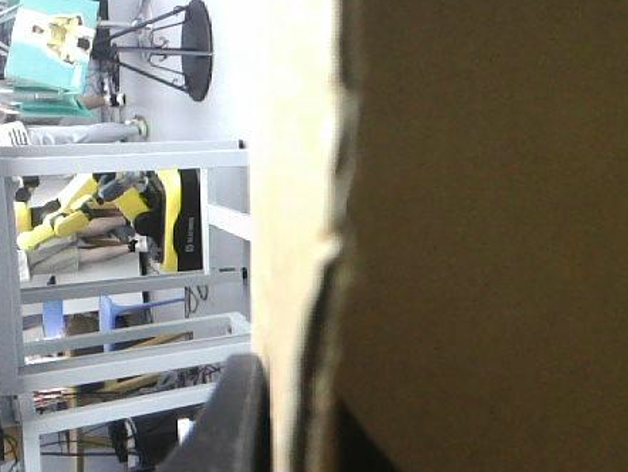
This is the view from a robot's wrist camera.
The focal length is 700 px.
range offset the spot at pixel (152, 6) behind the spot at pixel (0, 326) (centimetres): 187
the spot at pixel (117, 98) distance from viewpoint (centimetres): 430
nearer of the spot at pixel (3, 314) and the spot at pixel (272, 390): spot at pixel (272, 390)
the spot at pixel (155, 437) depth estimate (centimetres): 279
depth of the spot at pixel (71, 376) (centimetres): 175
